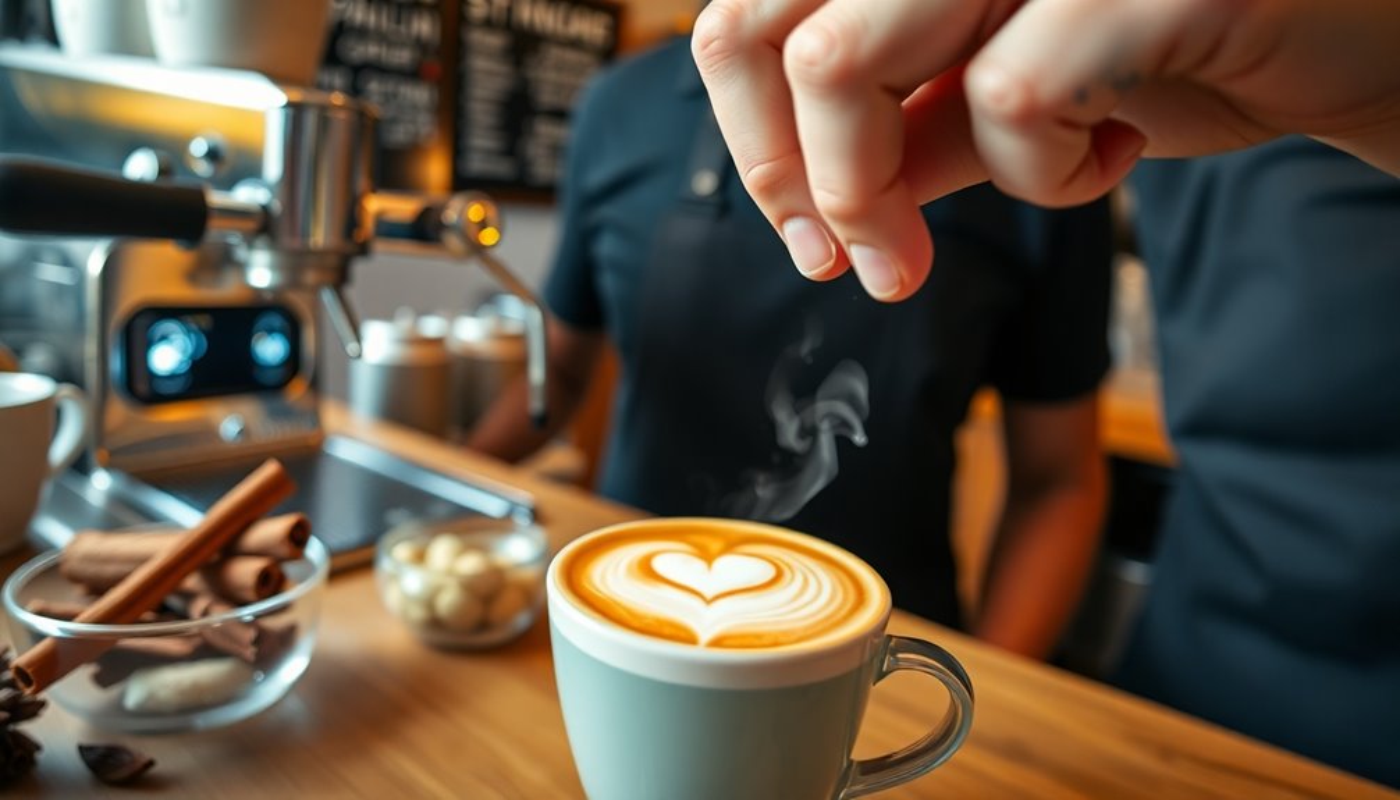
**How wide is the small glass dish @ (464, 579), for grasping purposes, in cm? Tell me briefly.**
5.7 cm or so.

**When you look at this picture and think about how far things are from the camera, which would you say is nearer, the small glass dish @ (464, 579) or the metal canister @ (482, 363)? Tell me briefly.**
Closer: the small glass dish

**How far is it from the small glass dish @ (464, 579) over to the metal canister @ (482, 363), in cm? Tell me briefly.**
48.8 cm or so.

